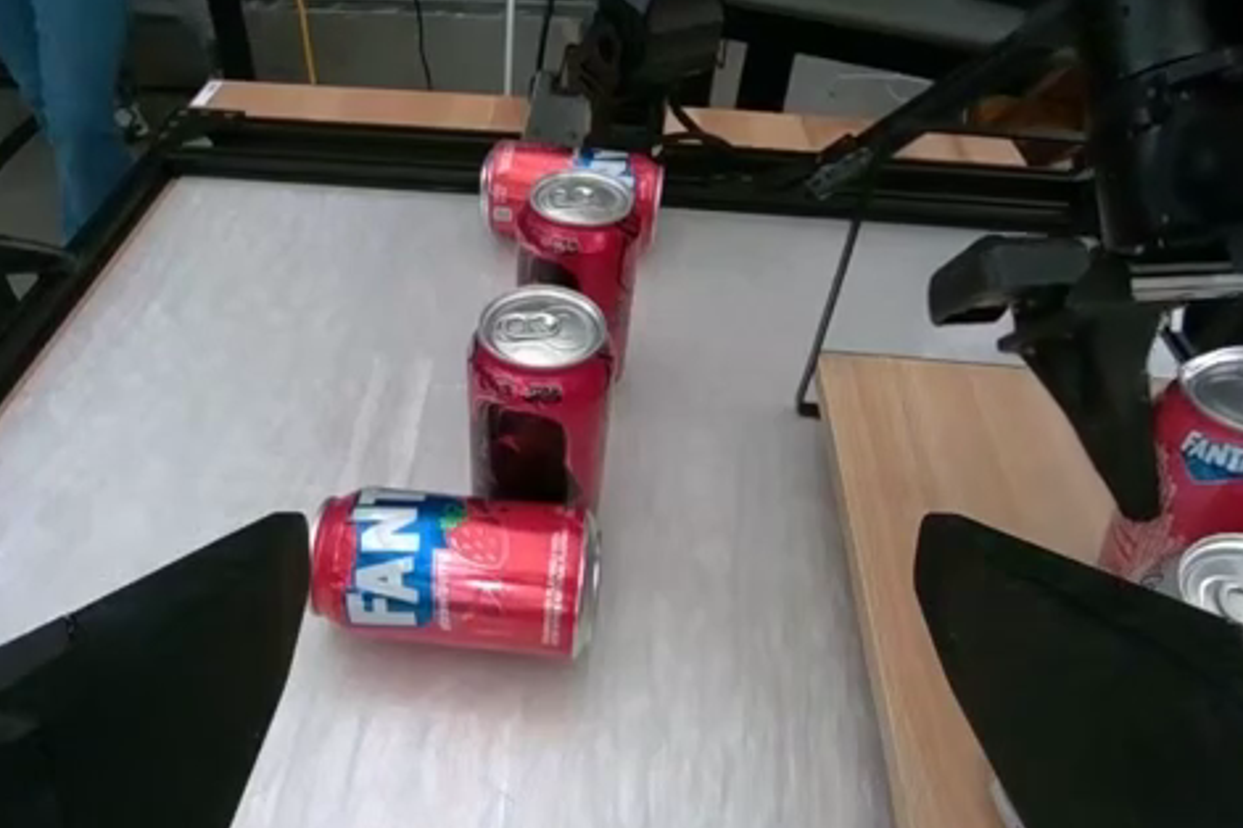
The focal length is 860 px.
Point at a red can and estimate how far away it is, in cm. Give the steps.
Position in the image: (447, 570)
Opposite edges: (445, 645), (462, 498)
Span in pixels = √((462 - 445)² + (645 - 498)²) = 148 px
Physical span ≈ 6.2 cm
Distance = focal length × physical span / span in pixels = 860 × 6.2 / 148 = 36.0 cm
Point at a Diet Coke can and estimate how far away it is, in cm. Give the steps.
Position in the image: (576, 220)
Opposite edges: (518, 267), (634, 275)
Span in pixels = √((634 - 518)² + (275 - 267)²) = 116 px
Physical span ≈ 6.1 cm
Distance = focal length × physical span / span in pixels = 860 × 6.1 / 116 = 45.2 cm
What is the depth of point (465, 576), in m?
0.35
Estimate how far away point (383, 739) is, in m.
0.36
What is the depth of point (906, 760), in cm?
31.6
